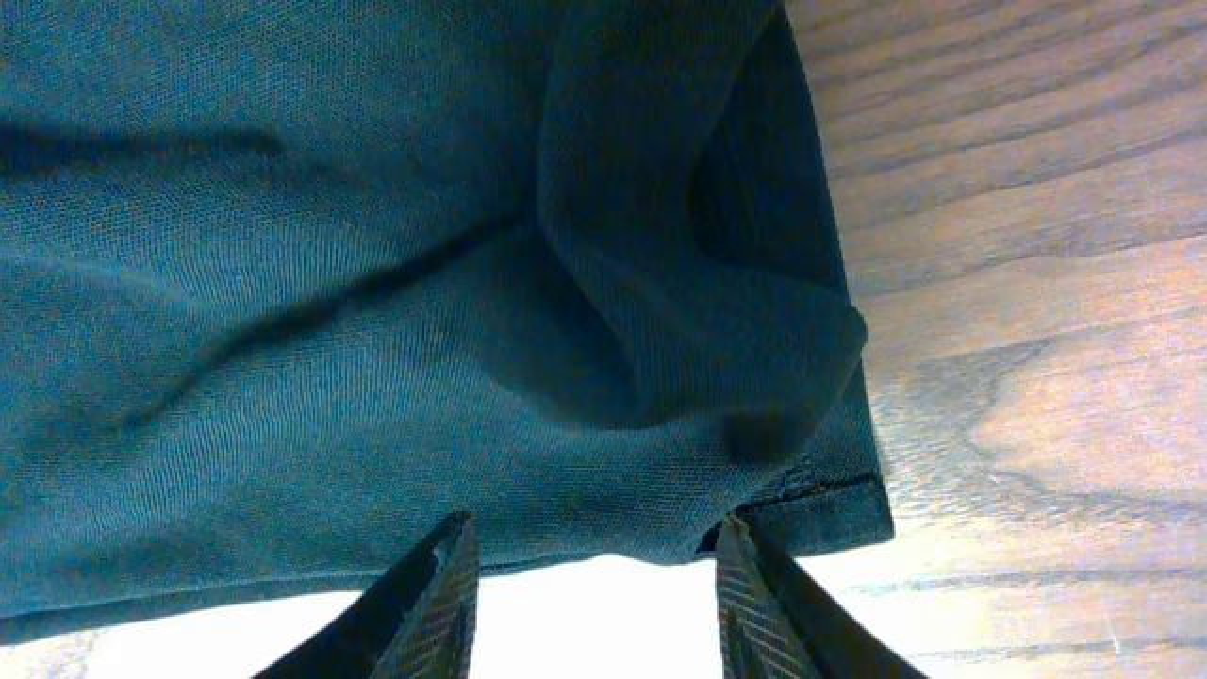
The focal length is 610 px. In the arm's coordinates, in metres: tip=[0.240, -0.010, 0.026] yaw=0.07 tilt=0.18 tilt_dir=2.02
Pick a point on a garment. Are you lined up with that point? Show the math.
Garment: at (421, 263)
Where the gripper would land: (608, 464)
Error right in the picture ~ -0.038 m
Error up in the picture ~ 0.041 m
Picture right, in the arm's axes = (cos(yaw), sin(yaw)) = (cos(0.07), sin(0.07)) = (0.998, 0.070)
Picture up, in the arm's axes = (-sin(yaw), cos(yaw)) = (-0.070, 0.998)
Move = error right * picture right + error up * picture up = -0.038 * (0.998, 0.070) + 0.041 * (-0.070, 0.998) = (-0.041, 0.038) m
Goal = tip + move = (0.240, -0.010) + (-0.041, 0.038) = (0.199, 0.028) m
Distance to move = sqrt((-0.041)**2 + 0.038**2) = 0.056 m
Lined up (within 0.02 m)? 0.056 >= 0.02, so no
